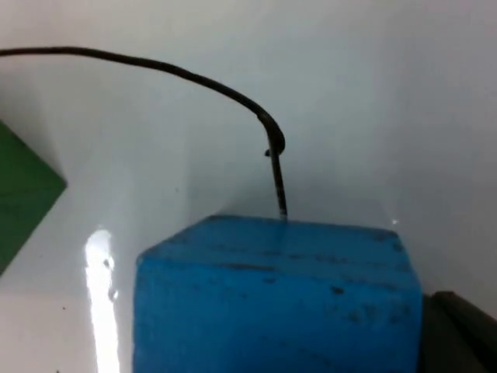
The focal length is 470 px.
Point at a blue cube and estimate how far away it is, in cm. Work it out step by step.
Location: (279, 303)
Opposite edges: (134, 294), (422, 294)
Size in pixels = 422 - 134 = 288 px
True size ≈ 5.2 cm
Distance from the camera = focal length × true size / size in pixels = 470 × 5.2 / 288 = 8.5 cm
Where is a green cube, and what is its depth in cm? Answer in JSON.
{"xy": [19, 202], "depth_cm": 12.8}
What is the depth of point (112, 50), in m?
0.133
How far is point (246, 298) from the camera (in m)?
0.085
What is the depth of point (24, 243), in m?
0.148
